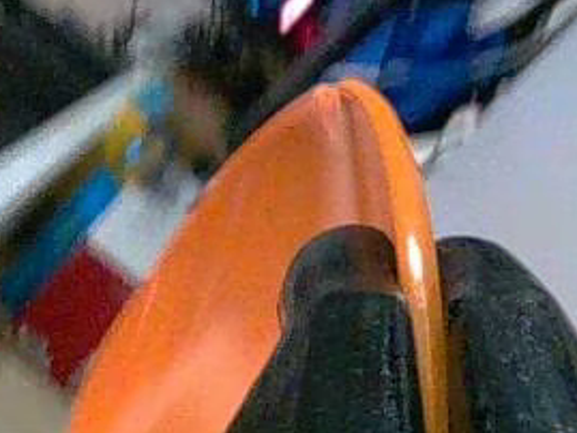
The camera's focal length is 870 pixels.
The distance from the camera to the point at (243, 309) is 209 millimeters.
By my estimate, the point at (408, 369) is 68 millimeters from the camera.
In this image, the depth of the point at (56, 146) is roughly 971 millimeters.
The segment joining the point at (56, 294) and the point at (346, 410) has a length of 910 millimeters.
From the lens, the point at (346, 410) is about 63 millimeters away.
The estimated depth of the point at (56, 294) from the camera is 937 millimeters.
The Euclidean distance from the point at (430, 318) to the point at (515, 416) measures 14 millimeters.
